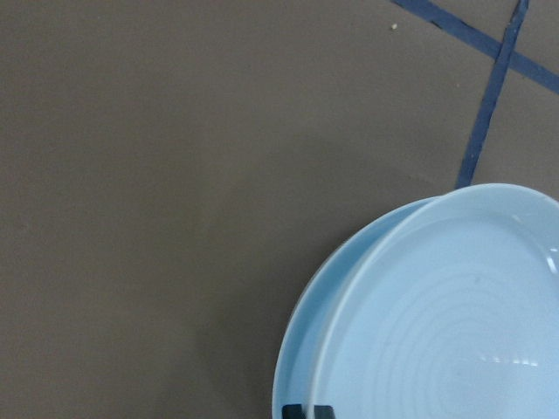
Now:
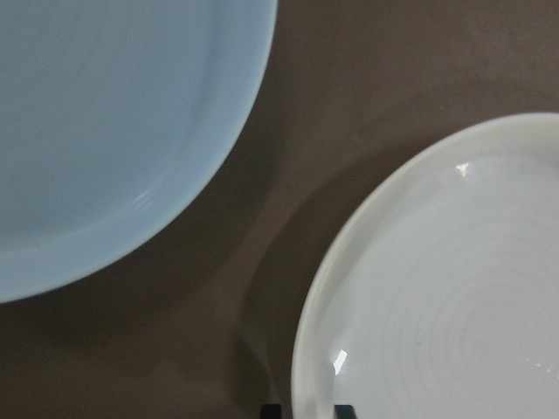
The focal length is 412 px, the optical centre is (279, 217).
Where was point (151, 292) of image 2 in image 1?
out of view
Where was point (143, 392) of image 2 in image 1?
out of view
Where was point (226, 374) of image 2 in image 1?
out of view
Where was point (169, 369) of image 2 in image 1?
out of view
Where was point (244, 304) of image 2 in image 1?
out of view
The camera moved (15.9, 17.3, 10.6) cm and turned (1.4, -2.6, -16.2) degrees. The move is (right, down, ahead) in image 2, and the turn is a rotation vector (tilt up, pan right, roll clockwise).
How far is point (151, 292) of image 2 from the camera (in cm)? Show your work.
Same point in image 1: out of view, so can't triangulate
Depth by eye ≈ 14.6 cm
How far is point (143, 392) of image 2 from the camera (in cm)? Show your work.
Same point in image 1: out of view, so can't triangulate
Depth by eye ≈ 15.0 cm
